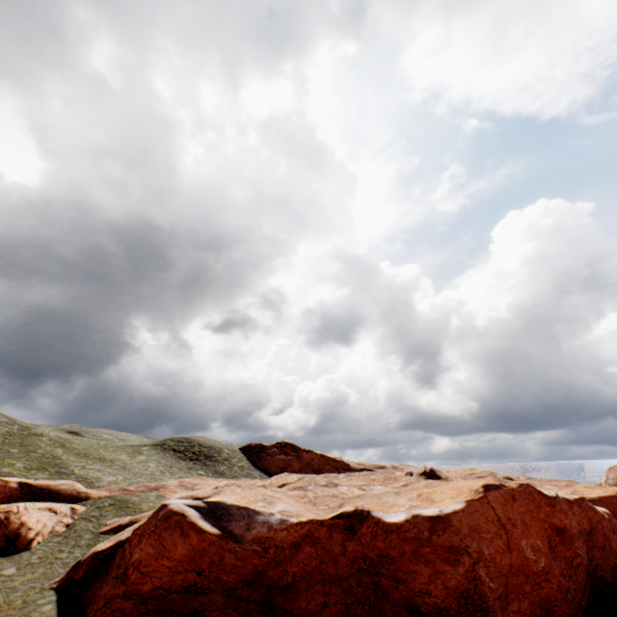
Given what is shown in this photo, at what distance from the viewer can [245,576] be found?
16500mm

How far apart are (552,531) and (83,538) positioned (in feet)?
109

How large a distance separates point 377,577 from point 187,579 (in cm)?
1029

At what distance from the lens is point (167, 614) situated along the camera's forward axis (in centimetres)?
1628

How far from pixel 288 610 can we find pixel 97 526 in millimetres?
17664

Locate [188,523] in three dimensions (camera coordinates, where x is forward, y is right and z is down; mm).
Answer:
(16688, -6492, 11655)

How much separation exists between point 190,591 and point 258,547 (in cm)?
426

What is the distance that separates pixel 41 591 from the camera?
1708 centimetres

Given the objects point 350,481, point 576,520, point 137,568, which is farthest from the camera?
point 350,481

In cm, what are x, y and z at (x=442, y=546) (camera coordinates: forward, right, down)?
(1673, 724, 1289)

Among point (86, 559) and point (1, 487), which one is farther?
point (1, 487)

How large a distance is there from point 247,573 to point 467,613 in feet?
39.6

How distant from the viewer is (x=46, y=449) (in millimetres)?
41906

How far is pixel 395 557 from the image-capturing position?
16812 millimetres

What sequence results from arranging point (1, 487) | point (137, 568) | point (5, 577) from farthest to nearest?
point (1, 487) > point (5, 577) > point (137, 568)

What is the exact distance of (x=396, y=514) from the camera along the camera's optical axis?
17609mm

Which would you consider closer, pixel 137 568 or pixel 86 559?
pixel 137 568

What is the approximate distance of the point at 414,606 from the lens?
1670cm

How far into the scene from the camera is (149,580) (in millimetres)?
16141

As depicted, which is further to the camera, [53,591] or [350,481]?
[350,481]

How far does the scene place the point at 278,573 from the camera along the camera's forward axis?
54.3 feet

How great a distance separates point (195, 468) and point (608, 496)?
54663 mm

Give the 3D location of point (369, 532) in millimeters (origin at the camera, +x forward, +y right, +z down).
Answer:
(17172, 3408, 12476)
